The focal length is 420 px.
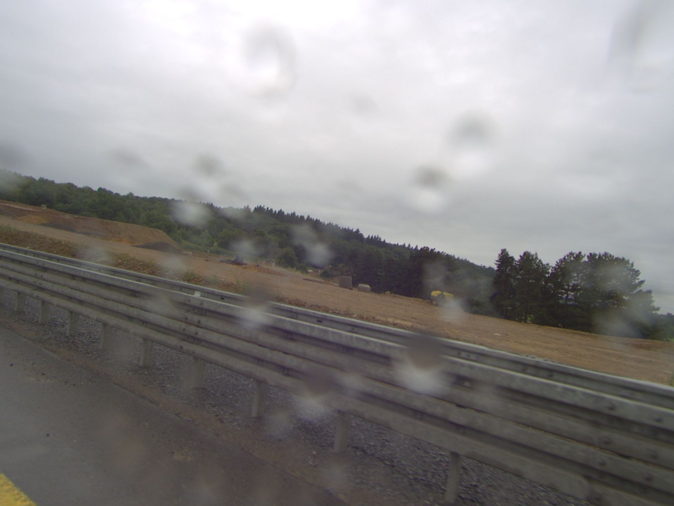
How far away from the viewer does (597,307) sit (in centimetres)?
6737

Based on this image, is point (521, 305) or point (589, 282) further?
point (521, 305)

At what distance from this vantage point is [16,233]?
26958 millimetres

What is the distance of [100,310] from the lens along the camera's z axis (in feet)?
19.0

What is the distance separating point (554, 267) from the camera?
78736 mm

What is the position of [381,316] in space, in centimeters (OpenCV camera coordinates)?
(133, 185, 1253)

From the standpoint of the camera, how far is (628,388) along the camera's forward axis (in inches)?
298

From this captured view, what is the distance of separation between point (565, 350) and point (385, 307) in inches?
256

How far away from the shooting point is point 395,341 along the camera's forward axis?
1007 cm

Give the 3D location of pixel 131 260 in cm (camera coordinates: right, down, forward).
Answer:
(-967, 33, 1965)

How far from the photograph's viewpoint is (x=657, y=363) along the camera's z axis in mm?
12143

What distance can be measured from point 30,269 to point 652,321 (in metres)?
76.7

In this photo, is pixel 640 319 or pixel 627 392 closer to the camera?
pixel 627 392

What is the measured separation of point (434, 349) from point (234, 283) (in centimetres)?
878

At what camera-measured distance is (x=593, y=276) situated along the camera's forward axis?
242ft

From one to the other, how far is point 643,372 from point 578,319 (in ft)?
218

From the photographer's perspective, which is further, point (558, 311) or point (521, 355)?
point (558, 311)

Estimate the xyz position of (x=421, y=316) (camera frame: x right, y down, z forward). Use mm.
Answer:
(3042, 2189, 14948)

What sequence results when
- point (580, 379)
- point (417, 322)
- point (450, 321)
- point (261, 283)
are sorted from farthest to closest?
point (261, 283) → point (450, 321) → point (417, 322) → point (580, 379)

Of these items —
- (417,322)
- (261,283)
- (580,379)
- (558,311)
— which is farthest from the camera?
(558,311)

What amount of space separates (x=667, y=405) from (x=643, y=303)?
7062 centimetres

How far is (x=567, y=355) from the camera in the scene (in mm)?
11045

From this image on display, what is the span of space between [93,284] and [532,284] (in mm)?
81113
